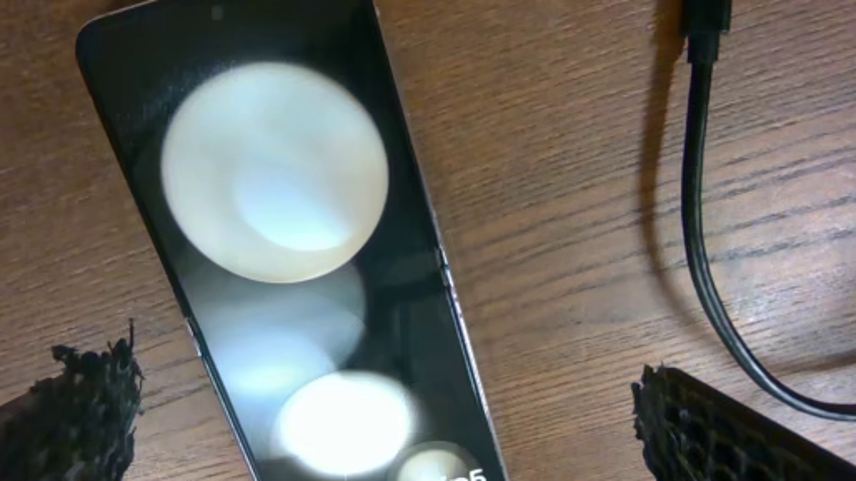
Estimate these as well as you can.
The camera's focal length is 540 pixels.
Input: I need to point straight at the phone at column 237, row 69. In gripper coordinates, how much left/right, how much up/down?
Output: 4 cm to the left, then 4 cm up
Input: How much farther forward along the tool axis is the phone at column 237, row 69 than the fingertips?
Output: approx. 6 cm
